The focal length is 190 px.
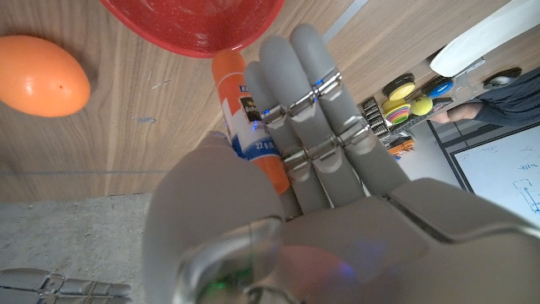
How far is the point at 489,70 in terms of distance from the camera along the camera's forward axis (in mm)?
661

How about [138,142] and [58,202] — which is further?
[58,202]

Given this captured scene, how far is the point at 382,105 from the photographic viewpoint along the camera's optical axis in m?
0.655

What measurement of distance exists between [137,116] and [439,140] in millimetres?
2035

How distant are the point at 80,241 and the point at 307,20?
82.9 cm

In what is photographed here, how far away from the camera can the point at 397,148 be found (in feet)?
5.459

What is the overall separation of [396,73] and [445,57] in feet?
0.558

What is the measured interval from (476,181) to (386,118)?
131.8 centimetres

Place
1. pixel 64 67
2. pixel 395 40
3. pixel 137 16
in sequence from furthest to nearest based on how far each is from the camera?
pixel 395 40, pixel 64 67, pixel 137 16

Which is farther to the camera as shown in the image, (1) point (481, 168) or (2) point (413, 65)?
(1) point (481, 168)

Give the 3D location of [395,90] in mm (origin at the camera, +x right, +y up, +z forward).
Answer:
(372, 194, 559)

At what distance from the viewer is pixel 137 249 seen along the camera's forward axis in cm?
65.5

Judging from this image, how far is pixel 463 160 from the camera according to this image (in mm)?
1421

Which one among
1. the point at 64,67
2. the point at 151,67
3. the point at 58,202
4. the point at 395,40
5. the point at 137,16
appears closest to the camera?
the point at 137,16

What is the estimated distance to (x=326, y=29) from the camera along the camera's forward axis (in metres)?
0.284

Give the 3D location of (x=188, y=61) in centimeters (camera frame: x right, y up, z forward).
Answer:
(-12.1, 13.5, 27.4)

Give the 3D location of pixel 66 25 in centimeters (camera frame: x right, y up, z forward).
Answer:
(-21.9, 13.3, 20.0)

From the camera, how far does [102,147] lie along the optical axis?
15.95 inches

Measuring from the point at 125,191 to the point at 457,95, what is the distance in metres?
1.354

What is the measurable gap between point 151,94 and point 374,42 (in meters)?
0.393

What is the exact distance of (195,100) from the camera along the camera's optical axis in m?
0.348

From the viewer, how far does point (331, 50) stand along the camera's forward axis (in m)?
0.323
